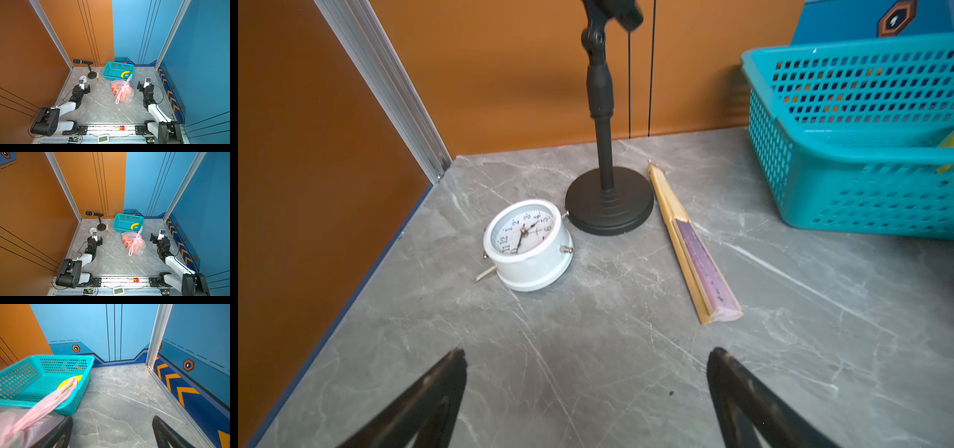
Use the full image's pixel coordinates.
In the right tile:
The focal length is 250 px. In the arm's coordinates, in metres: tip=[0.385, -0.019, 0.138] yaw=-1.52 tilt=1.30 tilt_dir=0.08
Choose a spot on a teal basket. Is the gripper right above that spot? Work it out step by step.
Teal basket: pixel (858, 186)
Where the gripper would land: (605, 433)
Gap right in the picture ≈ 0.217 m
Gap up in the picture ≈ 0.128 m
Picture right, in the arm's axes = (cos(yaw), sin(yaw)) = (cos(-1.52), sin(-1.52)) = (0.051, -0.999)
Picture up, in the arm's axes = (-sin(yaw), cos(yaw)) = (0.999, 0.051)
Move = gap right × picture right + gap up × picture up = 0.217 × (0.051, -0.999) + 0.128 × (0.999, 0.051) = (0.139, -0.210) m
New position = tip + move = (0.385, -0.019) + (0.139, -0.210) = (0.524, -0.229) m
Length of the move = √(0.139² + (-0.210)²) = 0.252 m
Lined up (within 0.02 m)? 0.252 ≥ 0.02, so no
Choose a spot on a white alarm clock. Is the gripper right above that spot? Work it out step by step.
White alarm clock: pixel (526, 240)
Where the gripper would land: (605, 433)
Gap right in the picture ≈ -0.068 m
Gap up in the picture ≈ 0.140 m
Picture right, in the arm's axes = (cos(yaw), sin(yaw)) = (cos(-1.52), sin(-1.52)) = (0.051, -0.999)
Picture up, in the arm's axes = (-sin(yaw), cos(yaw)) = (0.999, 0.051)
Move = gap right × picture right + gap up × picture up = -0.068 × (0.051, -0.999) + 0.140 × (0.999, 0.051) = (0.136, 0.075) m
New position = tip + move = (0.385, -0.019) + (0.136, 0.075) = (0.521, 0.056) m
Length of the move = √(0.136² + 0.075²) = 0.155 m
Lined up (within 0.02 m)? 0.155 ≥ 0.02, so no
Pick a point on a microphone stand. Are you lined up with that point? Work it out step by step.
Microphone stand: pixel (609, 205)
Where the gripper would land: (605, 433)
Gap right in the picture ≈ 0.019 m
Gap up in the picture ≈ 0.199 m
Picture right, in the arm's axes = (cos(yaw), sin(yaw)) = (cos(-1.52), sin(-1.52)) = (0.051, -0.999)
Picture up, in the arm's axes = (-sin(yaw), cos(yaw)) = (0.999, 0.051)
Move = gap right × picture right + gap up × picture up = 0.019 × (0.051, -0.999) + 0.199 × (0.999, 0.051) = (0.200, -0.009) m
New position = tip + move = (0.385, -0.019) + (0.200, -0.009) = (0.585, -0.028) m
Length of the move = √(0.200² + (-0.009)²) = 0.200 m
Lined up (within 0.02 m)? 0.200 ≥ 0.02, so no
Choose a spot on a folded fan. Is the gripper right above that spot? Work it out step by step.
Folded fan: pixel (691, 249)
Where the gripper would land: (605, 433)
Gap right in the picture ≈ 0.094 m
Gap up in the picture ≈ 0.127 m
Picture right, in the arm's axes = (cos(yaw), sin(yaw)) = (cos(-1.52), sin(-1.52)) = (0.051, -0.999)
Picture up, in the arm's axes = (-sin(yaw), cos(yaw)) = (0.999, 0.051)
Move = gap right × picture right + gap up × picture up = 0.094 × (0.051, -0.999) + 0.127 × (0.999, 0.051) = (0.132, -0.087) m
New position = tip + move = (0.385, -0.019) + (0.132, -0.087) = (0.517, -0.106) m
Length of the move = √(0.132² + (-0.087)²) = 0.158 m
Lined up (within 0.02 m)? 0.158 ≥ 0.02, so no
